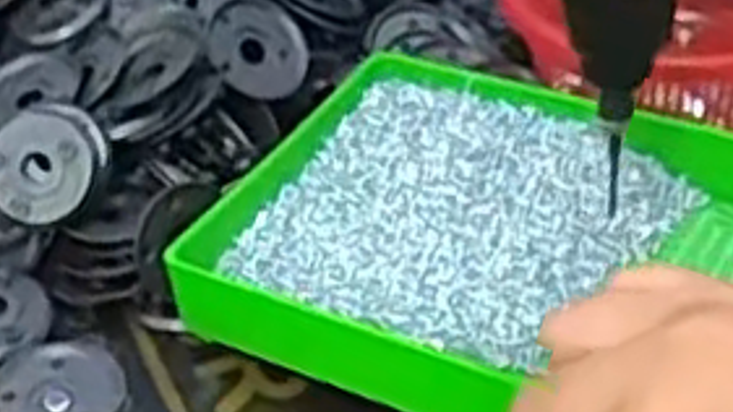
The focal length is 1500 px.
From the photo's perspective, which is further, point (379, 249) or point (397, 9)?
point (397, 9)

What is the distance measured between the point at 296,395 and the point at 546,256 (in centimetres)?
9.8

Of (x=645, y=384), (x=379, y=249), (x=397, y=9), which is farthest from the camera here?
(x=397, y=9)

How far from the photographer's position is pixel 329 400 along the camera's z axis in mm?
494

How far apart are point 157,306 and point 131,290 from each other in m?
0.013

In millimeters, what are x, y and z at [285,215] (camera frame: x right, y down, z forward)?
(-29, 3, 542)

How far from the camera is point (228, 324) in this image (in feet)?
1.636

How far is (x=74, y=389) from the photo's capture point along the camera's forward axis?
0.472 metres

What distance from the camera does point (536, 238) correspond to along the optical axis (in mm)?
526

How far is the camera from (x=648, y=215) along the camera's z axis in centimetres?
53.5

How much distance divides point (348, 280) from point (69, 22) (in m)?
0.153

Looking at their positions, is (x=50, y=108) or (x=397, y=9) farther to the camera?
(x=397, y=9)

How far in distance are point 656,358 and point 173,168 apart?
23.9cm

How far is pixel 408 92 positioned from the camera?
58.1cm

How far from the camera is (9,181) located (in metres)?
0.522

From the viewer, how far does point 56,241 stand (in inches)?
21.22

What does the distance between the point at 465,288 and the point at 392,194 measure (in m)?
0.054

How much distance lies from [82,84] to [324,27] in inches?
4.24

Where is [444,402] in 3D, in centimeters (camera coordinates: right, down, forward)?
(2.4, 6.0, 46.2)

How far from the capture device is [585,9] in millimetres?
428

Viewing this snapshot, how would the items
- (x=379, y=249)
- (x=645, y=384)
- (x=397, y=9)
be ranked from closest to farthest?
(x=645, y=384) → (x=379, y=249) → (x=397, y=9)

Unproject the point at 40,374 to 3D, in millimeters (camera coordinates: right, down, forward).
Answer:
(-104, 54, 474)
